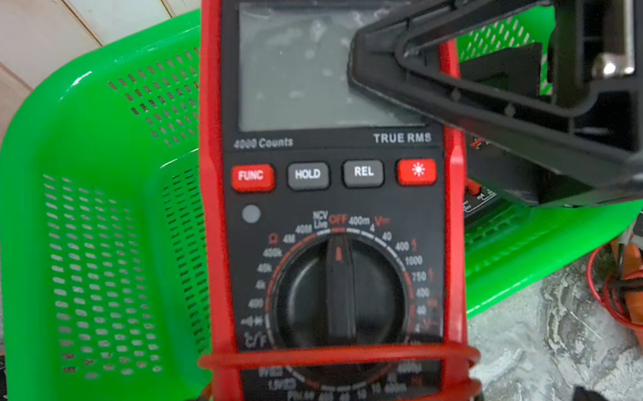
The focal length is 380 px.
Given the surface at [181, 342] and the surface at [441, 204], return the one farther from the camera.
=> The surface at [181, 342]
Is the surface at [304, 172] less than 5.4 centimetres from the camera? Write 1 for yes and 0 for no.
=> 0
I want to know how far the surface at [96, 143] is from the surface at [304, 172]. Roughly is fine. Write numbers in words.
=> Twenty-seven centimetres
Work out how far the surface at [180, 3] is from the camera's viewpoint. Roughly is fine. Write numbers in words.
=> Thirty-six centimetres
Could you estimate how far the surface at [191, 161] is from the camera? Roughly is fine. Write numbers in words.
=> Thirty-seven centimetres
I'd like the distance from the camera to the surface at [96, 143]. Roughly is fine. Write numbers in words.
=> Thirty-three centimetres
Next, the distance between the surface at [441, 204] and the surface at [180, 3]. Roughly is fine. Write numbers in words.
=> Thirty-four centimetres
